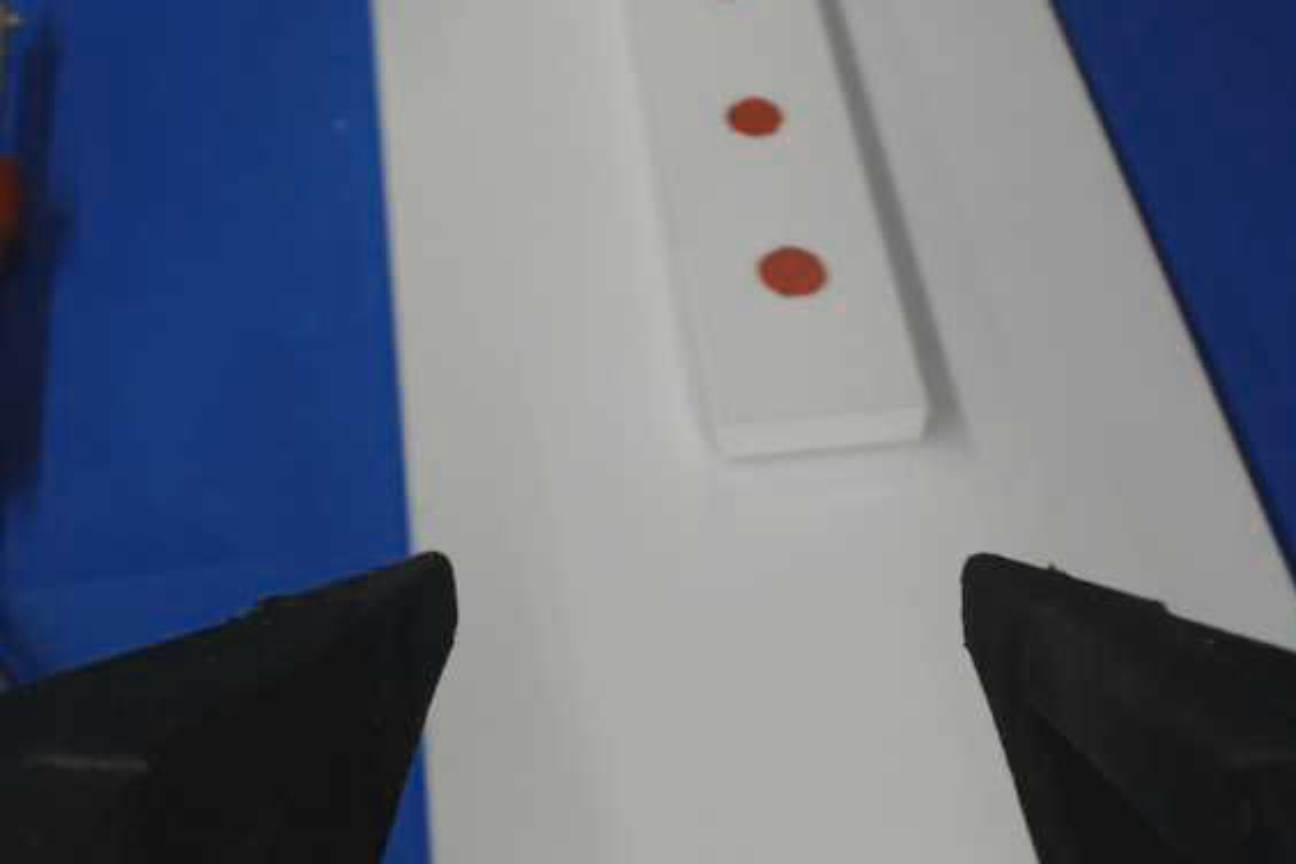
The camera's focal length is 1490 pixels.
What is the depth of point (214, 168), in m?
0.452
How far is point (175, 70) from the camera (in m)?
0.475
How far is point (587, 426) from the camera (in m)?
0.398
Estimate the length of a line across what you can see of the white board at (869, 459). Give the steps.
Actual size ~ 21.4 cm
Opposite edges: (410, 492), (1228, 435)
Size in the image = sqrt((1228 - 410)**2 + (492 - 435)**2) = 820 px
